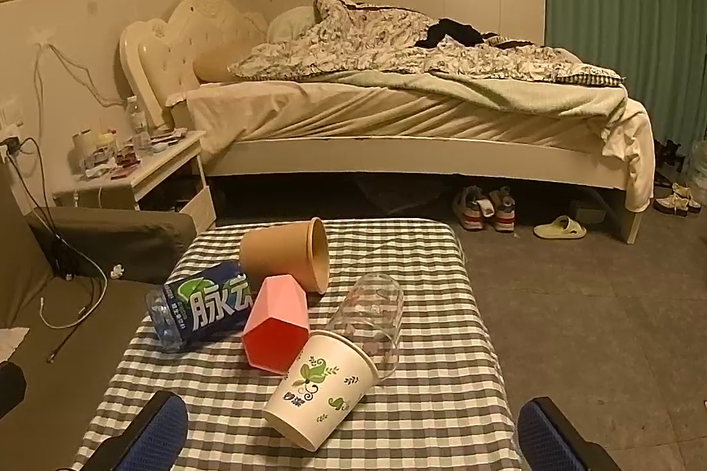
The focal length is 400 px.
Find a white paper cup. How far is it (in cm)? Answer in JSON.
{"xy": [331, 373], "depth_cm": 30.0}
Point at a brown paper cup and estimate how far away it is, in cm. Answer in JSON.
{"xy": [295, 248], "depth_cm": 42.5}
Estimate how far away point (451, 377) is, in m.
0.36
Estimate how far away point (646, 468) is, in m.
0.69
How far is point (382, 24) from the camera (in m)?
1.67
